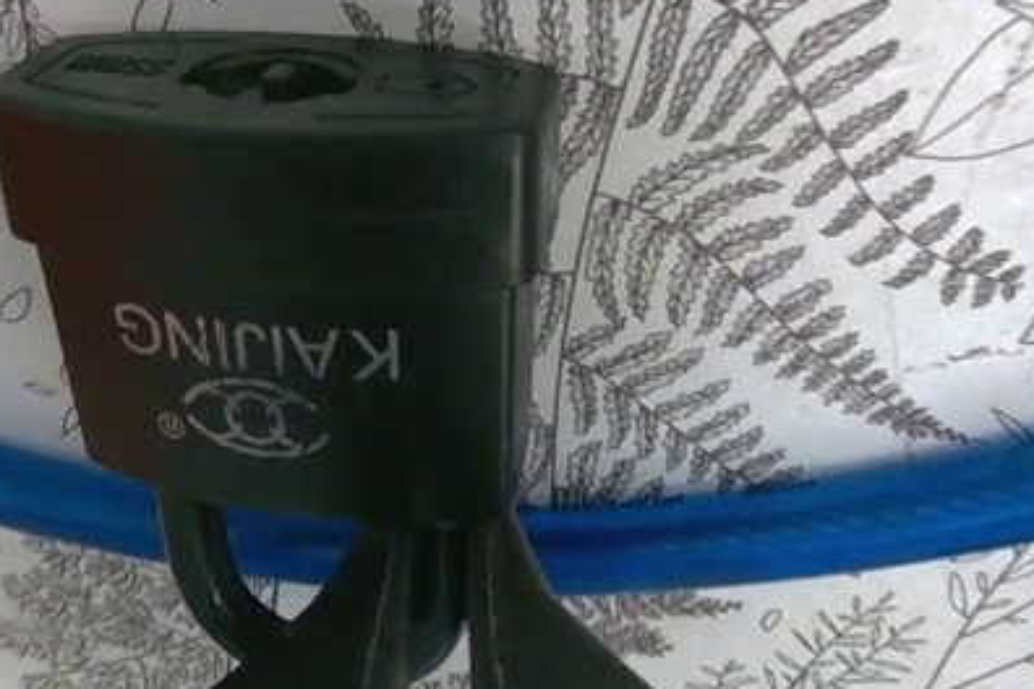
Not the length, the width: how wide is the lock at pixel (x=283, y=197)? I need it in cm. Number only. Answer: 5.1
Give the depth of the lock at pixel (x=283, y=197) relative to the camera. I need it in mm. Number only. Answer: 106
